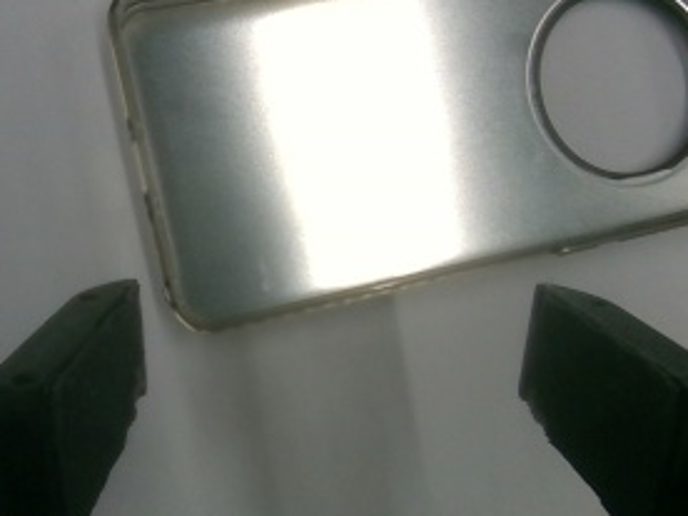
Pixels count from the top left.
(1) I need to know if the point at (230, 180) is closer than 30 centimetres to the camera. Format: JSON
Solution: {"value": true}
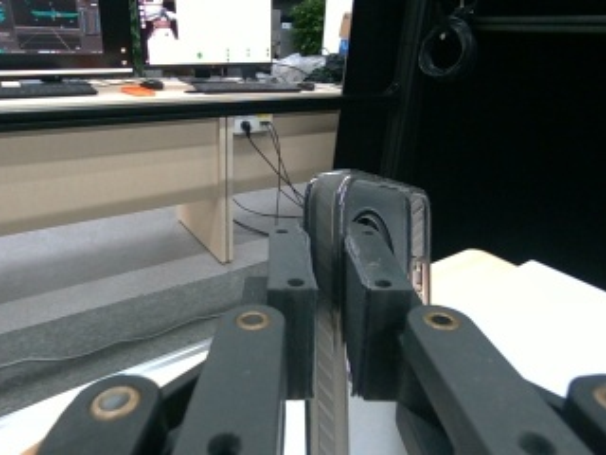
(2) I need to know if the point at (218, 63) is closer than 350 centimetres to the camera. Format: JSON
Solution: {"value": true}
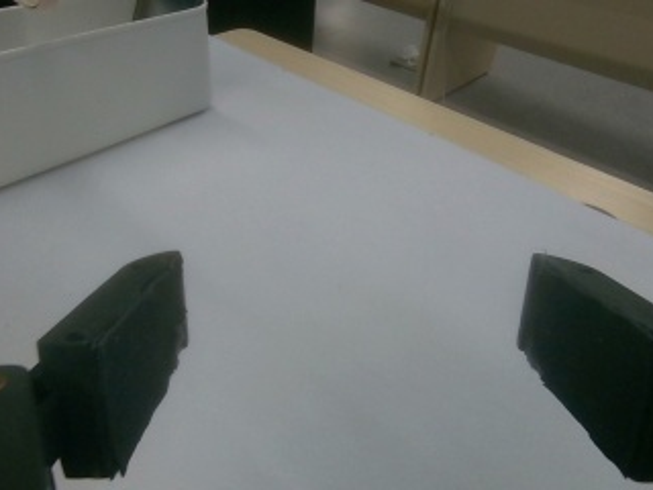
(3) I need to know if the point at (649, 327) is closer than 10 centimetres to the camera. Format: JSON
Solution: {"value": true}
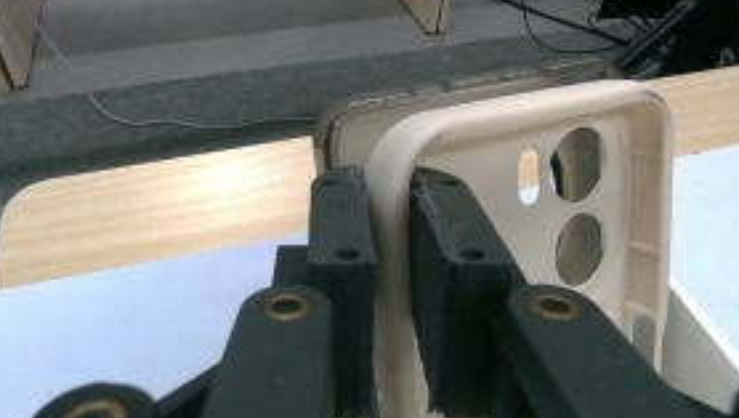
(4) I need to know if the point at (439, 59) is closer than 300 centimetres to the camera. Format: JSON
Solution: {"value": true}
